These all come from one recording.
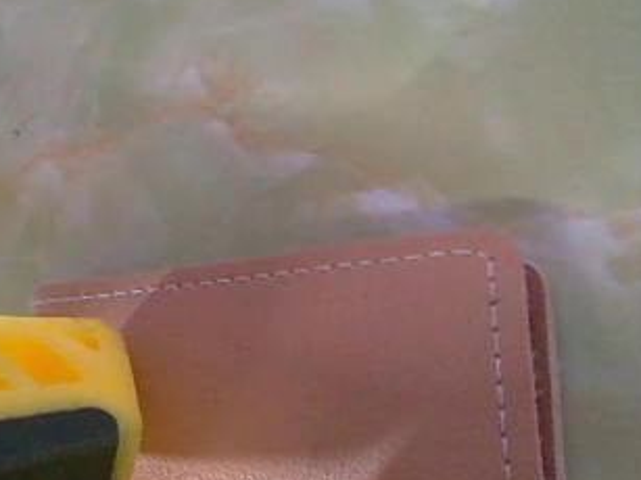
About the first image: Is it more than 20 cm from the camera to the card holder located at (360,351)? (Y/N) N
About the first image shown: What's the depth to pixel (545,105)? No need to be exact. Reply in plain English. Maybe 11 cm.
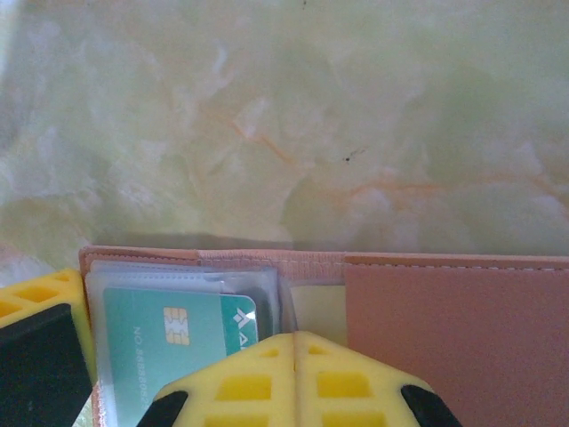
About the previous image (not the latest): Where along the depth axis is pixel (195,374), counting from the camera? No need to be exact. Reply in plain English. It's roughly 11 cm from the lens.
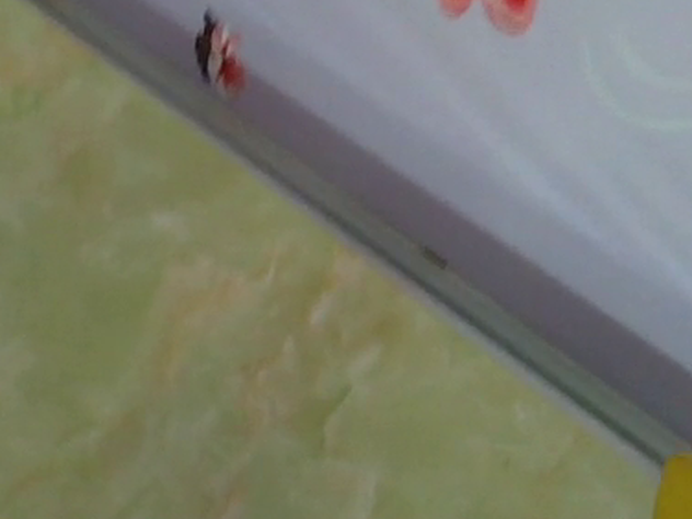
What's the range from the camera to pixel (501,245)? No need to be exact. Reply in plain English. Pixel (501,245) sits about 33 cm away.
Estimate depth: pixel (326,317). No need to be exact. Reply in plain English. Approximately 27 cm.
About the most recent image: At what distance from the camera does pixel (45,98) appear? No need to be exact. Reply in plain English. Roughly 31 cm.
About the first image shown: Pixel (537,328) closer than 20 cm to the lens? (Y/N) Y
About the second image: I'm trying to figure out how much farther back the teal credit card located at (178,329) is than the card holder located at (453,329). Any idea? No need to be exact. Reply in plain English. 2 cm more distance.
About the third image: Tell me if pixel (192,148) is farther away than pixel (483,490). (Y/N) Y
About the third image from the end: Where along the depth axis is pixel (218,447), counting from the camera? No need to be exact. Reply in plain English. Its depth is about 11 cm.
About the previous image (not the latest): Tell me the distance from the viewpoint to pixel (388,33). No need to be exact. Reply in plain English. Estimated at 8 cm.
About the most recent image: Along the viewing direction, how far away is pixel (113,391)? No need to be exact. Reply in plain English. That's 24 cm.
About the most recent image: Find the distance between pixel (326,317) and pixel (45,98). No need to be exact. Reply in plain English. Just about 16 cm.
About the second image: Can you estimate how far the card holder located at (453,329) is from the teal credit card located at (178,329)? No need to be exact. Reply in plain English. Around 8 cm, point to point.
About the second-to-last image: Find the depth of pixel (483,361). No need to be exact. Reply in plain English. Pixel (483,361) sits about 8 cm away.
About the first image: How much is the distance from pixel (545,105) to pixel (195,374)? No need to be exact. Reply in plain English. Just about 6 cm.
